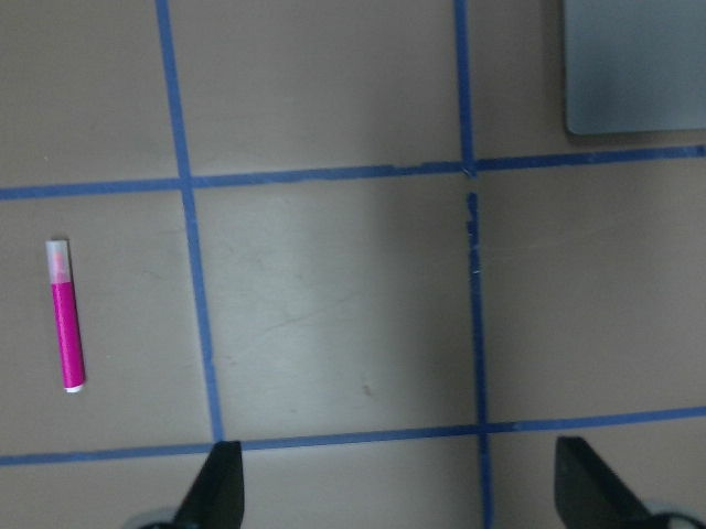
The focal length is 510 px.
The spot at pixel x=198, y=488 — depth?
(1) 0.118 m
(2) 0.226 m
1
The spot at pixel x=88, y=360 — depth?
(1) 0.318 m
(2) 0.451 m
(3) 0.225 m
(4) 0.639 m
2
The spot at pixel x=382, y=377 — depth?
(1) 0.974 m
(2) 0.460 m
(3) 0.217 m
2
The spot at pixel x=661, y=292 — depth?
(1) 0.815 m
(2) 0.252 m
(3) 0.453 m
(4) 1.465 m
3
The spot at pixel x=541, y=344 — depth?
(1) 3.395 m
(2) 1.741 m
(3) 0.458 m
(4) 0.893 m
3
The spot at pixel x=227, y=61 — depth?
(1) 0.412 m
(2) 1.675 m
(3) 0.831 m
1
